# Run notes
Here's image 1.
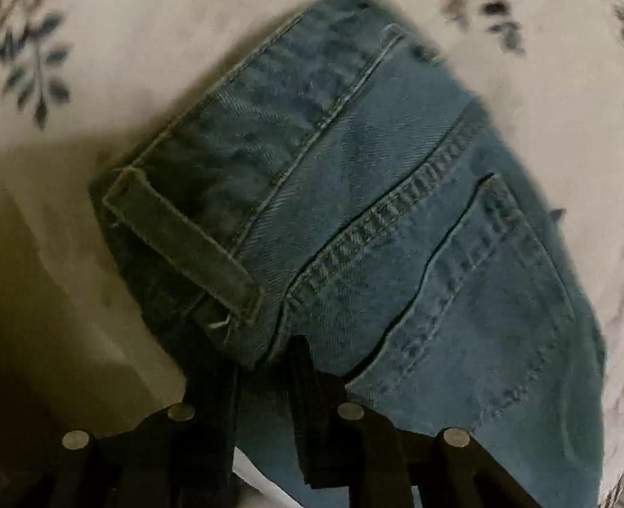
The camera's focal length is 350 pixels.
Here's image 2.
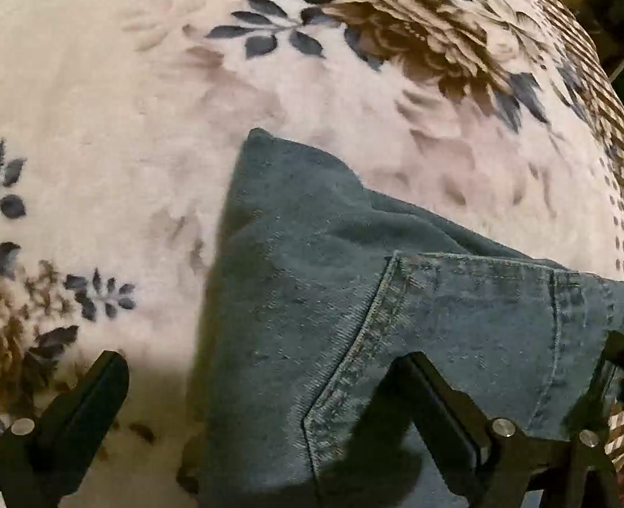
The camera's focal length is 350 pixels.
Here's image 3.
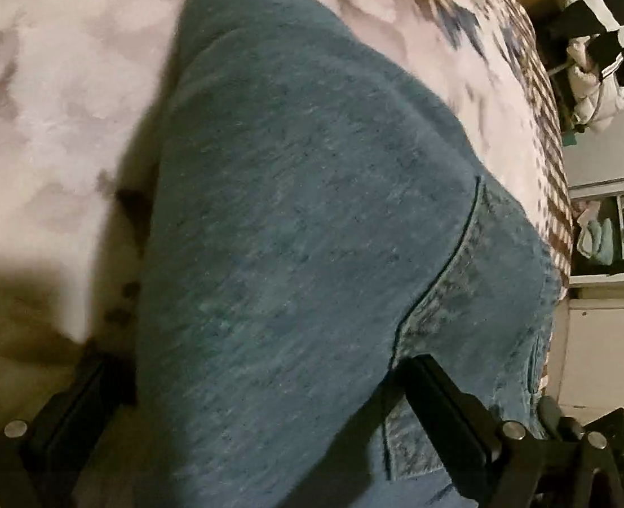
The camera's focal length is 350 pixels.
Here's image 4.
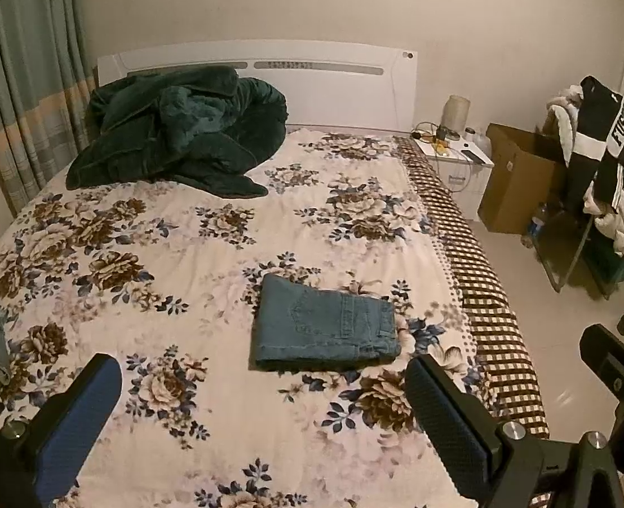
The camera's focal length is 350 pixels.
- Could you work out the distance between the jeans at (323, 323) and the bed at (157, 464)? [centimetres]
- about 47.2 cm
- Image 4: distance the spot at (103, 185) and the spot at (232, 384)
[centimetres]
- about 112.9 cm
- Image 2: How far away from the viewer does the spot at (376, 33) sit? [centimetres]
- about 20.3 cm
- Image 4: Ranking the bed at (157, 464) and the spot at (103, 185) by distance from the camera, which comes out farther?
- the spot at (103, 185)
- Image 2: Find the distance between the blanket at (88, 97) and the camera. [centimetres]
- about 15.2 cm
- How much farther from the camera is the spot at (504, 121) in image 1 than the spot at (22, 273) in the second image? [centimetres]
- 3.5 cm
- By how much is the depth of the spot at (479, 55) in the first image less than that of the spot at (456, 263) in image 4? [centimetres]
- 93.5 cm
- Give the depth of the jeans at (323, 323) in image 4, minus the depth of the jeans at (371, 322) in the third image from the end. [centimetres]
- 63.8 cm
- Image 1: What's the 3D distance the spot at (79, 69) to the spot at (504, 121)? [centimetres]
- about 23.3 cm
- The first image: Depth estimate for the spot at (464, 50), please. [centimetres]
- about 16.3 cm
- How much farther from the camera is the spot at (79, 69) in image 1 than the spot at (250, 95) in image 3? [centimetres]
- 3.6 cm
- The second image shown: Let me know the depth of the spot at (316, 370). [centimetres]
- about 12.6 cm
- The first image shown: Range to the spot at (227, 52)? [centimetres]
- about 13.4 cm
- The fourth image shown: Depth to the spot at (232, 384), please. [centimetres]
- about 69.4 cm
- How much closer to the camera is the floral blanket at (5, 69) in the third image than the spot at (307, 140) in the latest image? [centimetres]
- 168.6 cm
